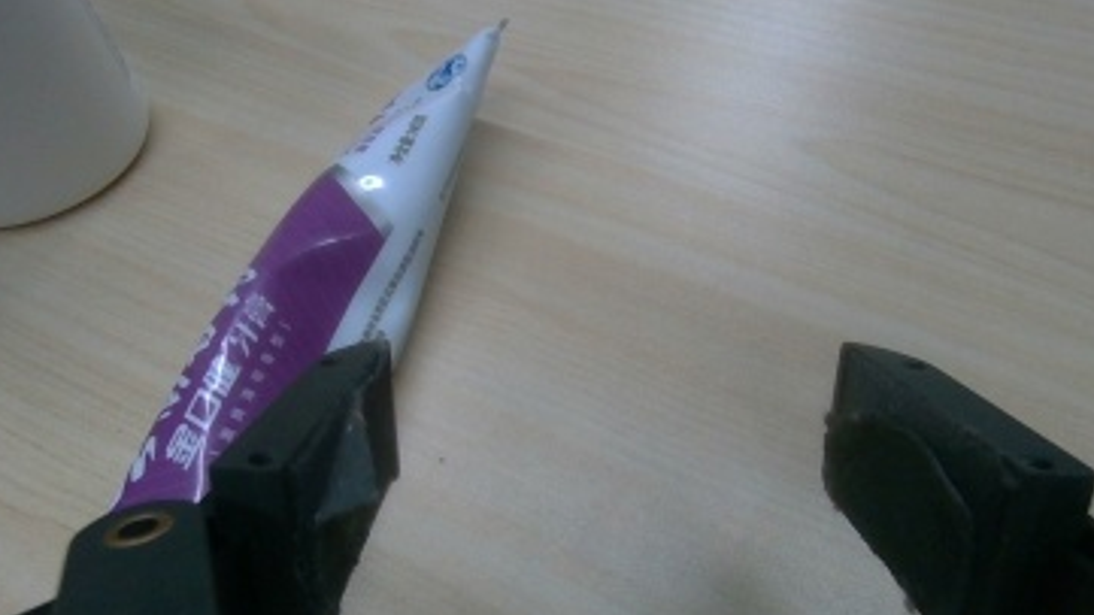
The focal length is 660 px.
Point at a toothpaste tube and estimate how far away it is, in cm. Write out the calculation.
Position in the image: (325, 292)
Opposite edges: (272, 239), (404, 335)
Span in pixels = √((404 − 272)² + (335 − 239)²) = 163 px
Physical span ≈ 3.5 cm
Depth = focal length × physical span ÷ span in pixels = 660 × 3.5 ÷ 163 = 14.2 cm
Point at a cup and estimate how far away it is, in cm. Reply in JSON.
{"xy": [28, 101], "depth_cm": 16.4}
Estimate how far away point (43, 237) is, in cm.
18.4
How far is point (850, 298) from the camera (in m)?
0.164
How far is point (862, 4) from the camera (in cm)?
23.6
